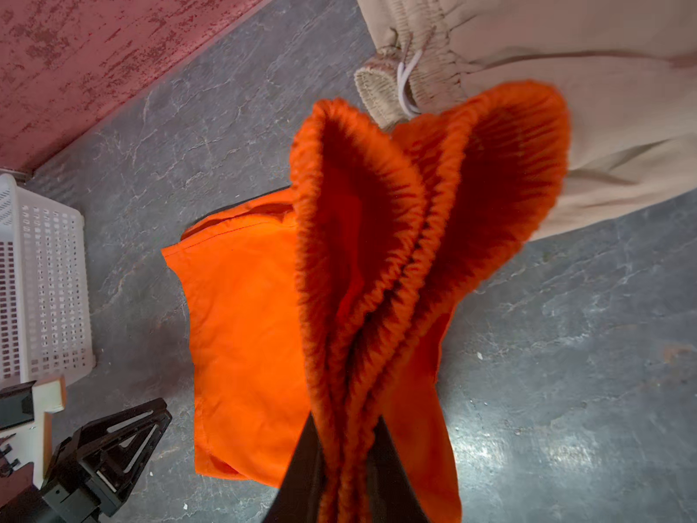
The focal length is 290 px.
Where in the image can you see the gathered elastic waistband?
(379, 272)

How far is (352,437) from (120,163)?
1.986ft

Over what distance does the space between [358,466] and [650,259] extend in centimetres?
27.6

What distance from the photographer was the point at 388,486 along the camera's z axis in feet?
0.209

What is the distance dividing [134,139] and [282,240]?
34.7 cm

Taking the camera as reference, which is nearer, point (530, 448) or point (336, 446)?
point (336, 446)

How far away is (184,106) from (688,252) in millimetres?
573

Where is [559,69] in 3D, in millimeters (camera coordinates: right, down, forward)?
(149, -127, 208)

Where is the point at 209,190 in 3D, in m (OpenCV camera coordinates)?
(-0.196, -0.094, 0.405)

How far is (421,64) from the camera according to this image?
24.2cm

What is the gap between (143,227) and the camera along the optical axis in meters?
0.462

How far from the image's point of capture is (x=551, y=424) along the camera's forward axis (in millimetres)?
251

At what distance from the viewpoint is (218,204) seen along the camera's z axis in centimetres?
39.7

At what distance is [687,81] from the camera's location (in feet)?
0.596

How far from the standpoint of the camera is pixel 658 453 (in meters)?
0.225

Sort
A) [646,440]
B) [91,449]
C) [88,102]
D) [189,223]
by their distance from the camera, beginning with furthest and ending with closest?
[88,102], [189,223], [91,449], [646,440]

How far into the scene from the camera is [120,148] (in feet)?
1.600

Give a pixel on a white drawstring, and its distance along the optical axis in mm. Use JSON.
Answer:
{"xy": [401, 87], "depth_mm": 247}

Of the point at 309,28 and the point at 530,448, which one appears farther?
the point at 309,28
